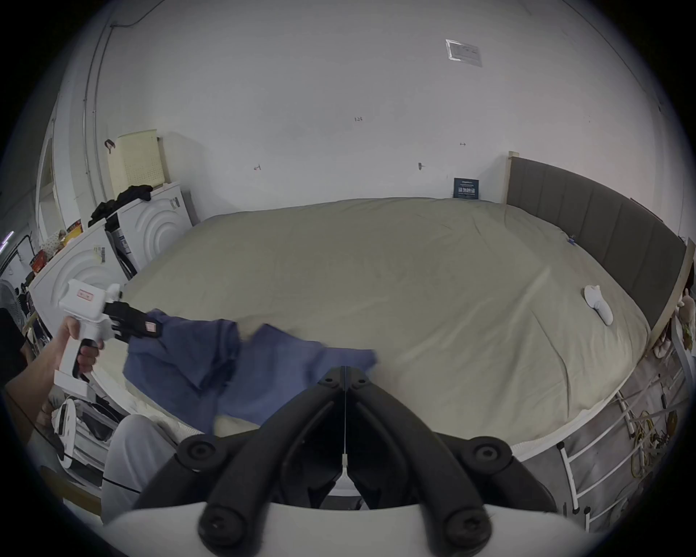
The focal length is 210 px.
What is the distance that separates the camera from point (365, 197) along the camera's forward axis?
1159mm

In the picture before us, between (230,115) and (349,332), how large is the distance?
1424 millimetres

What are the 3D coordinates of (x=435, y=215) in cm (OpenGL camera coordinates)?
(36.4, 26.4, -78.1)

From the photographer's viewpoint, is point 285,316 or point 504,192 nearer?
point 285,316

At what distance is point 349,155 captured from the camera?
102.6 centimetres

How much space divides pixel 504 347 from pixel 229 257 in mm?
778

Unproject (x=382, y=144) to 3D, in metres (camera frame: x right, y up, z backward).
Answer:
(0.190, 0.746, -0.976)

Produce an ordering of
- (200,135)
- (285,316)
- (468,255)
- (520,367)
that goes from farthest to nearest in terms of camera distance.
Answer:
(200,135), (468,255), (285,316), (520,367)

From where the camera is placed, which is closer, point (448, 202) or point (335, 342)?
point (335, 342)

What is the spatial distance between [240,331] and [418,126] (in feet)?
4.074

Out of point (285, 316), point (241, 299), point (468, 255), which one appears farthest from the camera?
point (468, 255)

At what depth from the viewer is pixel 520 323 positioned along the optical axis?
302 mm

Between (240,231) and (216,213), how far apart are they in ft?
2.257

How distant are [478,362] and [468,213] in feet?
2.459

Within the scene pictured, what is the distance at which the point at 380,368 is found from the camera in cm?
28.3

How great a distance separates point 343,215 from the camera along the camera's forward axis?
0.845m

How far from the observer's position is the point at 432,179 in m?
1.061

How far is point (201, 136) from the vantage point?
36.57 inches

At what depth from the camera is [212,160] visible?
3.404ft

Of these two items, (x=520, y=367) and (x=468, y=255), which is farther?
(x=468, y=255)

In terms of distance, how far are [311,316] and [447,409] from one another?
277 mm

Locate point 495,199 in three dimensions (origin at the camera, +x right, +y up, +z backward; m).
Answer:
(0.969, 0.518, -1.065)

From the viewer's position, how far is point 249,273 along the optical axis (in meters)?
0.524
